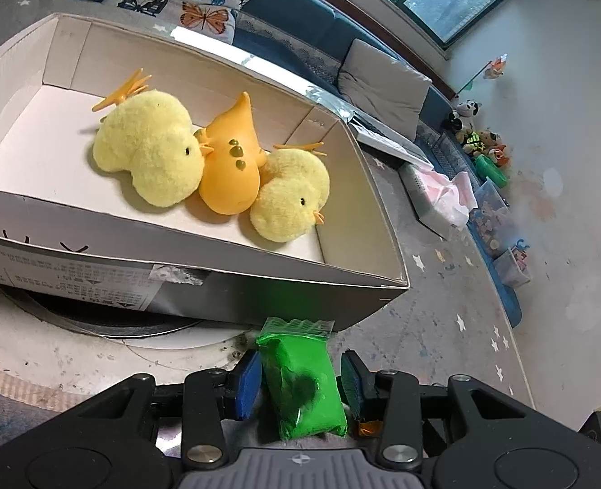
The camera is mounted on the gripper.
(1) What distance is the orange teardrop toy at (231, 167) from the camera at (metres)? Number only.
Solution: 0.200
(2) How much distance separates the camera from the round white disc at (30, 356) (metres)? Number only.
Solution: 0.115
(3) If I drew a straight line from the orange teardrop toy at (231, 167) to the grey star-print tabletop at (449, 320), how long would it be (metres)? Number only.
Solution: 0.307
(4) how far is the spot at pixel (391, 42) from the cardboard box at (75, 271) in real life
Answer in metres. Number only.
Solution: 2.478
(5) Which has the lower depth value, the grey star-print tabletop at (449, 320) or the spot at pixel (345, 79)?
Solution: grey star-print tabletop at (449, 320)
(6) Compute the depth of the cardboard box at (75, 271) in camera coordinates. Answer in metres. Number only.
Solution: 0.108
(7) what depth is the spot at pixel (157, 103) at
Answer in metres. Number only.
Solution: 0.177
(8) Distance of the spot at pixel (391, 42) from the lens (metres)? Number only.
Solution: 1.993
